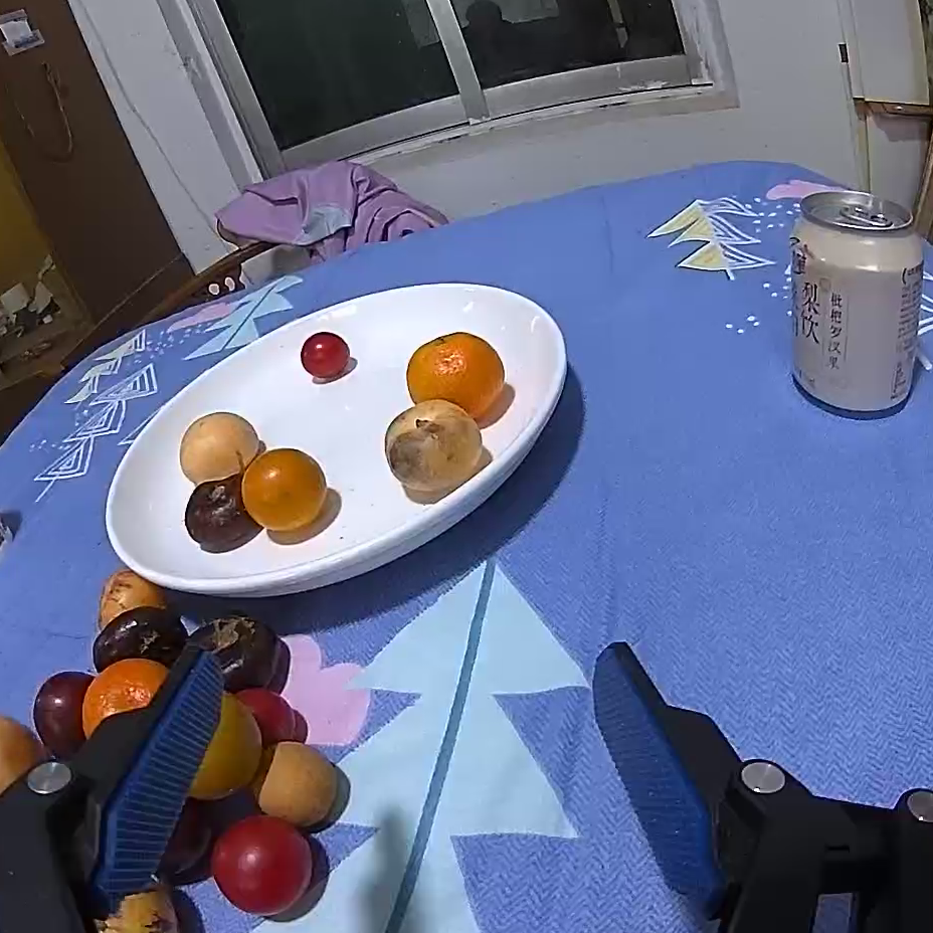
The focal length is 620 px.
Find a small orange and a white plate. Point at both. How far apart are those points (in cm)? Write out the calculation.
Small orange: pixel (453, 367), depth ≈ 28.5 cm
White plate: pixel (336, 421), depth ≈ 35.5 cm
Gap across the image ≈ 6.5 cm
Depth gap = 35.5 - 28.5 = 7.0 cm
Total distance = sqrt(gap across the image^2 + depth gap^2) = sqrt(6.5^2 + 7.0^2) = 9.6 cm
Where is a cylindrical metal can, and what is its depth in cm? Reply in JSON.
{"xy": [856, 244], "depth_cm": 18.6}
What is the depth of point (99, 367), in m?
0.627
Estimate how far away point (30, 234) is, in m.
1.017
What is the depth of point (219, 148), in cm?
126.8
